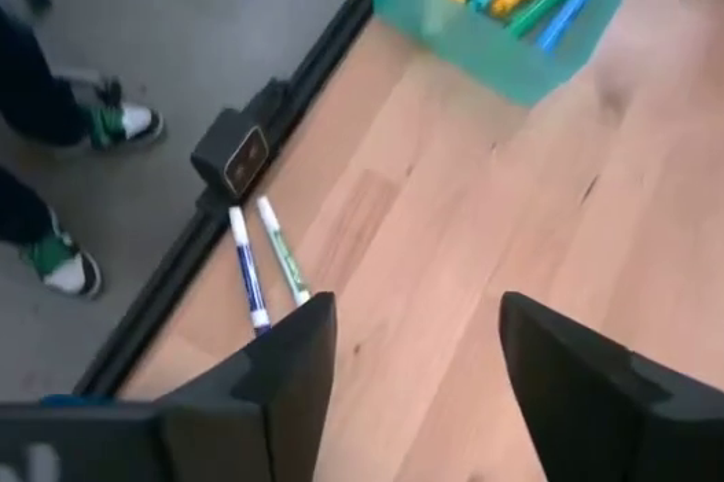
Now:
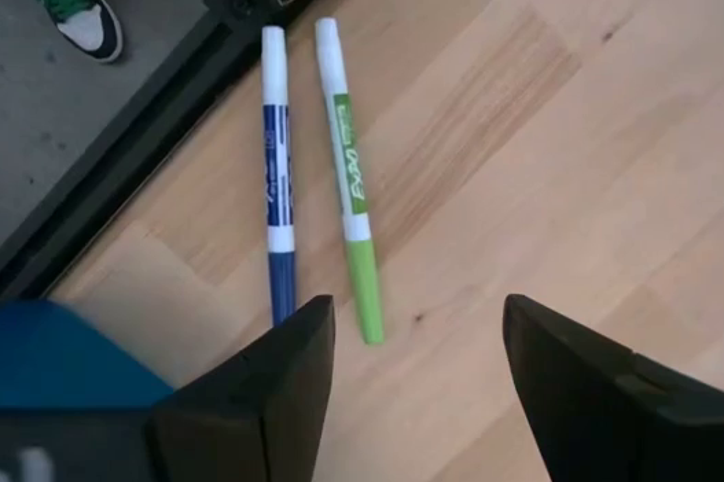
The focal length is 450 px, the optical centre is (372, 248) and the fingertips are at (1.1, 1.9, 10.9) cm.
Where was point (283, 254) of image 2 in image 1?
[263, 326]
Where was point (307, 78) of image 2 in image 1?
[256, 228]
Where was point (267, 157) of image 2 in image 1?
[243, 274]
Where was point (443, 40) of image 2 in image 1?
[325, 193]
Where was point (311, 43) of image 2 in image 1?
[255, 210]
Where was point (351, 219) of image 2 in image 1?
[298, 295]
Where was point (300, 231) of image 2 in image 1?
[270, 310]
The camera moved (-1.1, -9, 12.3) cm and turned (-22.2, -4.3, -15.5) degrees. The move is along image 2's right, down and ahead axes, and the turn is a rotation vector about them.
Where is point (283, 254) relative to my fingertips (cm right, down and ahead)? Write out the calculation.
Same point in image 1: (263, 326)
Lens distortion: small
Corrected for the turn = (263, 326) rotated by (22.2, 4.3, 15.5) degrees = (303, 124)
Disparity in y = 124 − 254 = -130 px
Pixels from centre = 124 − 248 = -124 px
Depth = (focal length × move down − pixels from centre × move ahead) ÷ disparity = (450 × (-9) − (-124) × 12.3) ÷ (-130) = (-4050 − (-1525.2)) ÷ (-130) = -2524.8 ÷ (-130) = 19.4 cm
Right of the camera = (x − centre x) × depth ÷ focal length = (283 − 372) × 19.4 ÷ 450 = -3.8 cm
Down from the camera = (y − centre y) × depth ÷ focal length = (254 − 248) × 19.4 ÷ 450 = 0.3 cm
From the fingertips = (right, down, depth) − fingertips = (-3.8, 0.3, 19.4) − (1.1, 1.9, 10.9) = (-4.9, -1.6, 8.5) cm
Between the fingers? no
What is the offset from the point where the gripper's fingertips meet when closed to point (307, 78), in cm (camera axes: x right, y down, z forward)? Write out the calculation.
Same point in image 1: (256, 228)
Lens distortion: small
Corrected for the turn = (256, 228) rotated by (22.2, 4.3, 15.5) degrees = (316, 14)
Disparity in y = 14 − 78 = -64 px
Pixels from centre = 14 − 248 = -234 px
Depth = (focal length × move down − pixels from centre × move ahead) ÷ disparity = (450 × (-9) − (-234) × 12.3) ÷ (-64) = (-4050 − (-2878.2)) ÷ (-64) = -1171.8 ÷ (-64) = 18.3 cm
Right of the camera = (x − centre x) × depth ÷ focal length = (307 − 372) × 18.3 ÷ 450 = -2.6 cm
Down from the camera = (y − centre y) × depth ÷ focal length = (78 − 248) × 18.3 ÷ 450 = -6.9 cm
From the fingertips = (right, down, depth) − fingertips = (-2.6, -6.9, 18.3) − (1.1, 1.9, 10.9) = (-3.7, -8.8, 7.4) cm
Between the fingers? no
